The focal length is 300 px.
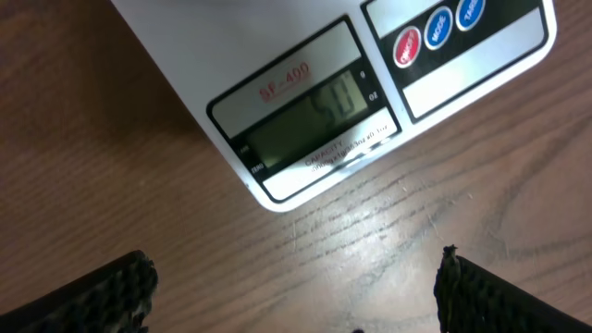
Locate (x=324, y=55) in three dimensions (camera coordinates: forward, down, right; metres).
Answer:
(0.121, -0.045, 0.011)

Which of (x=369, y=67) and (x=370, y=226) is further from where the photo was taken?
(x=370, y=226)

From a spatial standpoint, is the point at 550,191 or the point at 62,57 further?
the point at 550,191

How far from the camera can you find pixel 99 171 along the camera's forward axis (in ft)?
0.49

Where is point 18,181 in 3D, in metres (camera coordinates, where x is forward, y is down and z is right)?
(0.149, 0.007, -0.140)

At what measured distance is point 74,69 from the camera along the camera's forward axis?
0.14 metres

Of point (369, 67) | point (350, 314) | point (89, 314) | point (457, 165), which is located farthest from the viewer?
point (350, 314)

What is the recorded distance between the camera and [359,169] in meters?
0.14

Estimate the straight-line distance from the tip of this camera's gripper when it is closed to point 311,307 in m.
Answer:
0.10

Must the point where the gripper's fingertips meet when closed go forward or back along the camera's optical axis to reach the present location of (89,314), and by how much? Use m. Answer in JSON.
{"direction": "back", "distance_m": 0.026}

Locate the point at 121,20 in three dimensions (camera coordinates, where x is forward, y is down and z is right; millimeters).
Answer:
(133, -65, -79)

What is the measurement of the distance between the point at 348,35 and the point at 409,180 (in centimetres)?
8.3

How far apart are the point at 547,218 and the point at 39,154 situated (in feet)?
0.90

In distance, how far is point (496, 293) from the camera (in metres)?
0.07

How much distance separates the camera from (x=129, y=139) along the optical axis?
5.77 inches

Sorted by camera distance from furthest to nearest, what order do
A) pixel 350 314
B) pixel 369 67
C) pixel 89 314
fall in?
pixel 350 314 → pixel 369 67 → pixel 89 314

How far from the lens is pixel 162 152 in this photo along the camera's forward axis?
0.15 meters

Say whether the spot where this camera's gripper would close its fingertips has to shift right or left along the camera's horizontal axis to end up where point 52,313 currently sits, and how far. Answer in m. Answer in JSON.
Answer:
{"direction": "left", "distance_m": 0.048}

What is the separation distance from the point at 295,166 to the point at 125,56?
0.09 metres

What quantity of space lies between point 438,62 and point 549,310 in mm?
100

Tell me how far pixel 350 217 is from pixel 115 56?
0.14m

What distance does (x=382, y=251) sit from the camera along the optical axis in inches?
6.75

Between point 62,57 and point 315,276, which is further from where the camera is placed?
point 315,276

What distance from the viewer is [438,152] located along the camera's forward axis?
6.20 inches

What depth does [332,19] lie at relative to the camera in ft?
0.38

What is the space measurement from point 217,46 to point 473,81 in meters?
0.11

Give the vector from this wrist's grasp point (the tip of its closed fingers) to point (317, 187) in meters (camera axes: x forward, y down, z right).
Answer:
(0.047, -0.024, 0.010)
